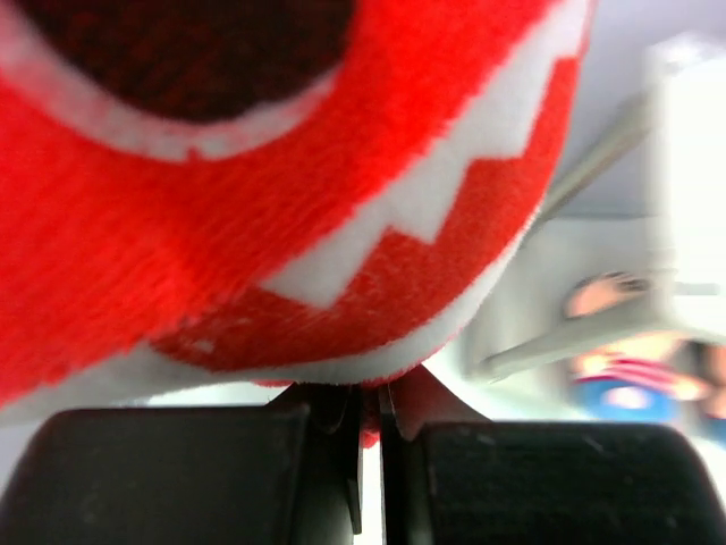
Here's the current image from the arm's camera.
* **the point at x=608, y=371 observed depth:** 429 mm
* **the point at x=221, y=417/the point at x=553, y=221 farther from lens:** the point at x=553, y=221
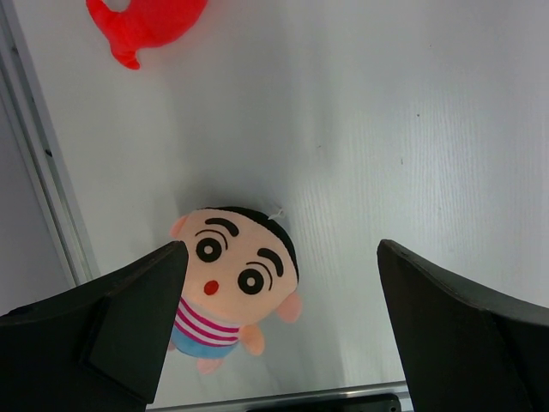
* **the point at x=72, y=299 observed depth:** 84 mm
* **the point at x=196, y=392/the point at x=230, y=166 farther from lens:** the point at x=196, y=392
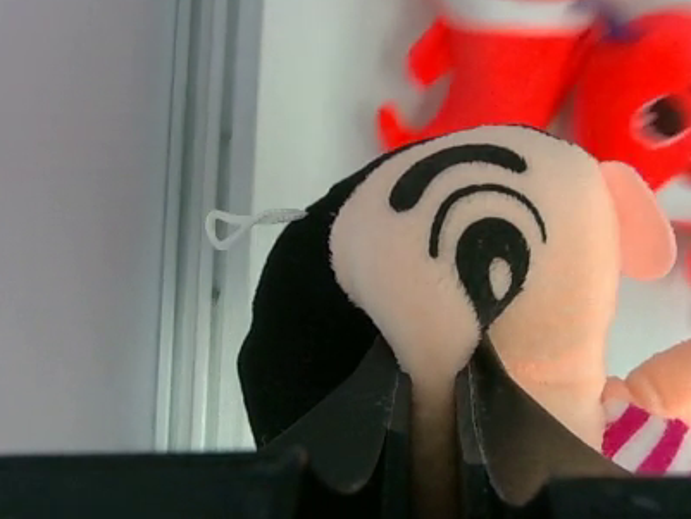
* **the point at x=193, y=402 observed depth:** 474 mm
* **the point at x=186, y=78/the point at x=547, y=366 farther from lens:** the point at x=186, y=78
